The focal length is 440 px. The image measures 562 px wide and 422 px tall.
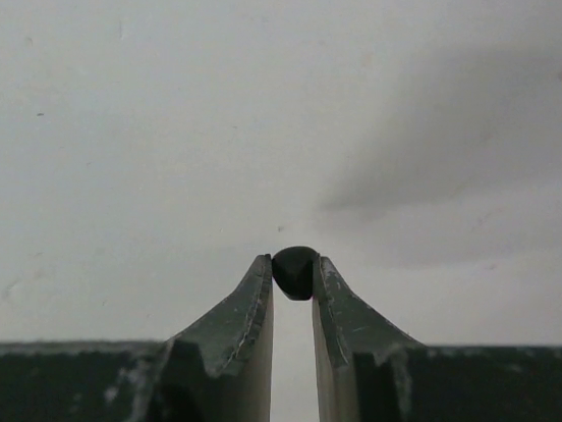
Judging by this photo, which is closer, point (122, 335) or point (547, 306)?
point (122, 335)

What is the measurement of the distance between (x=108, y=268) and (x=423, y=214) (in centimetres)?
13.2

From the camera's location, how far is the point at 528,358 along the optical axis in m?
0.033

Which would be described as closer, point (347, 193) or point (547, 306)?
point (347, 193)

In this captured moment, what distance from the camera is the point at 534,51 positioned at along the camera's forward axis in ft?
0.518

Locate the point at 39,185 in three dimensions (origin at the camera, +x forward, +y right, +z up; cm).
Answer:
(13.9, -7.5, 0.8)

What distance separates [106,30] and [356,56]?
7.5 cm

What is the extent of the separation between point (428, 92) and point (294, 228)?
0.072 metres

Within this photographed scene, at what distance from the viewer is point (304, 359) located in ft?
0.769

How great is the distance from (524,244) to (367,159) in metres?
0.120

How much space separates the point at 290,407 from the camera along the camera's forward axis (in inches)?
10.27

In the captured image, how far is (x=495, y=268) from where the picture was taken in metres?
0.233

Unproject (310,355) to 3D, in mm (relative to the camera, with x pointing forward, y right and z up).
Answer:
(234, 16, -77)

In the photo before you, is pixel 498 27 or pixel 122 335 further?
pixel 122 335

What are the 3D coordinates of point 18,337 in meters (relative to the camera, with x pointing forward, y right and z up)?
(0.173, -0.102, -0.049)

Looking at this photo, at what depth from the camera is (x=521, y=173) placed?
19.5 centimetres

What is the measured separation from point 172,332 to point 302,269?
0.082m

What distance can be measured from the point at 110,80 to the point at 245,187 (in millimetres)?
57

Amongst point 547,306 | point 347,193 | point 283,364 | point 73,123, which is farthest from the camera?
point 547,306

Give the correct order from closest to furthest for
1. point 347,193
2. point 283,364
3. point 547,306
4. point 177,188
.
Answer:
point 177,188, point 347,193, point 283,364, point 547,306

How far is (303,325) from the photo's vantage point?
0.714ft

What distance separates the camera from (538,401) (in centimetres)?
3.1

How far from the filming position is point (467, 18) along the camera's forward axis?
143 mm
